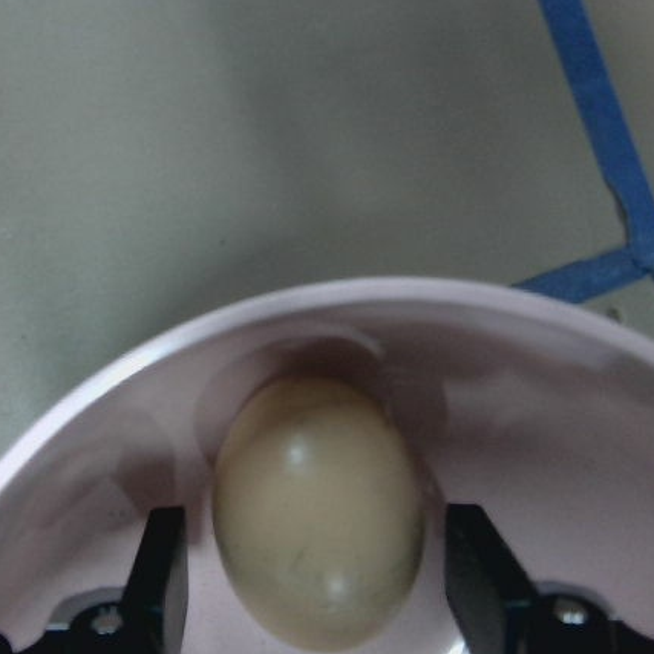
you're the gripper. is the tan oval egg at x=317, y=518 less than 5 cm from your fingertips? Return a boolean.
True
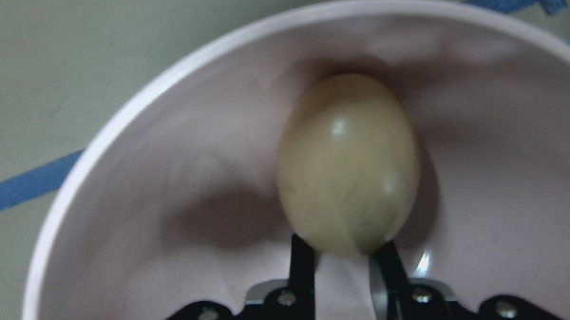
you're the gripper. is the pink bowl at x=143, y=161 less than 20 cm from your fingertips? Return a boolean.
True
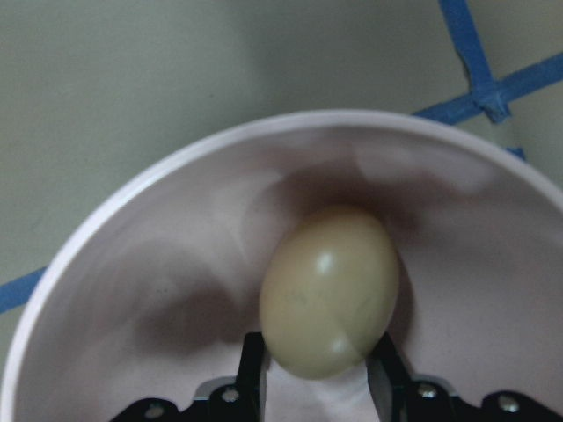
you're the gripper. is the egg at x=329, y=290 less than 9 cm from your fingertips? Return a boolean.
True
